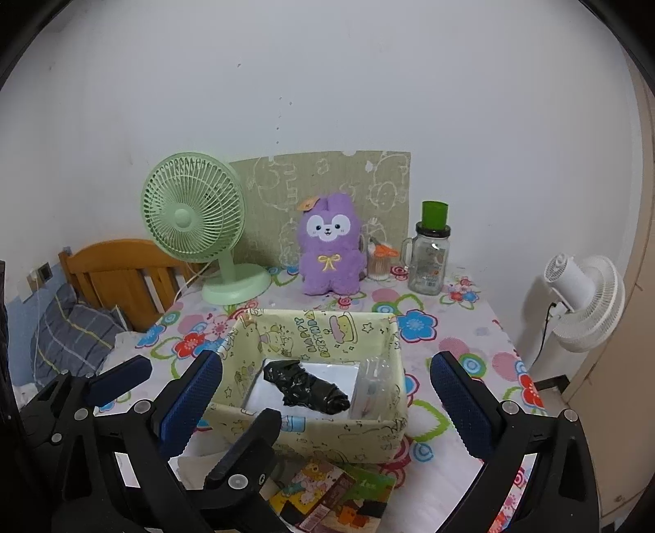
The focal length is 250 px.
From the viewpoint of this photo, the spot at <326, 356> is 33.1 centimeters away.
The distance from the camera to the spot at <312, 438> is 19.0 centimeters.
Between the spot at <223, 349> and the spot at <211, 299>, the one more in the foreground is the spot at <223, 349>.
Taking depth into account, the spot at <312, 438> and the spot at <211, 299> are 42.4 centimeters apart.
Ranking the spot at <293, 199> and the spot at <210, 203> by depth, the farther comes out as the spot at <293, 199>.
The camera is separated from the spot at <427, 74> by 39.1 centimeters.
